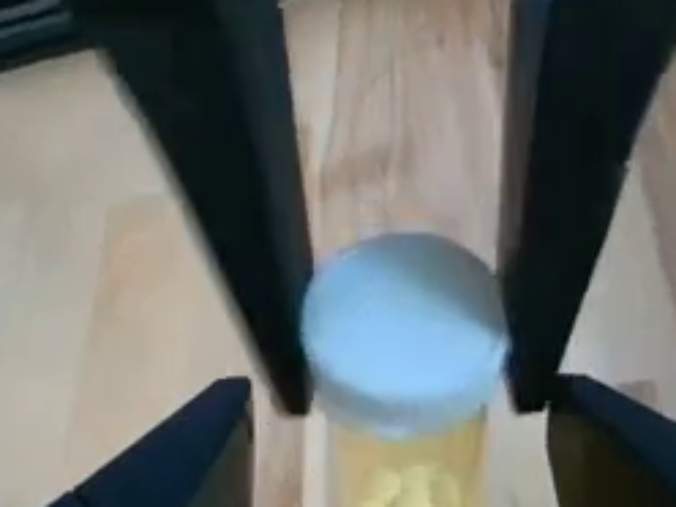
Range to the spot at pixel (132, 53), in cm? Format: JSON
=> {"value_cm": 8.4}
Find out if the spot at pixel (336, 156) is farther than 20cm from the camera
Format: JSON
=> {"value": true}
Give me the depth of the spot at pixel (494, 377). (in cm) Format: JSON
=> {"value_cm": 9.2}
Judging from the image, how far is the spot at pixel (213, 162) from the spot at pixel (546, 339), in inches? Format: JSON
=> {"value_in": 1.6}
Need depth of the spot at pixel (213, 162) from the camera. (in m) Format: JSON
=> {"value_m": 0.090}
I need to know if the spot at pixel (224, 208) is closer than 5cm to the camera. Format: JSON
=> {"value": false}
